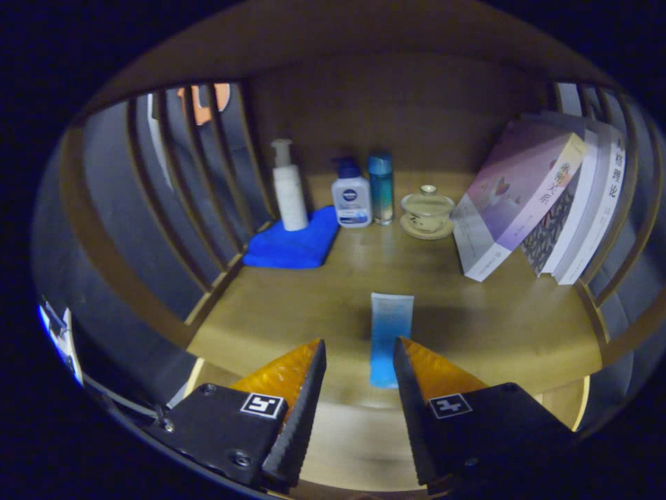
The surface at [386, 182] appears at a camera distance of 336 mm.
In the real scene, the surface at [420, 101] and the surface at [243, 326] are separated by 437 mm, point to point.
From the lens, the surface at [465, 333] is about 182 mm away.
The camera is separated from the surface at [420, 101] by 244 mm.
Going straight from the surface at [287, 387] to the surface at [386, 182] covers 338 mm.
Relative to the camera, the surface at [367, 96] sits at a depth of 263 mm.
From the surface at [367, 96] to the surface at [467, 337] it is 397 mm.
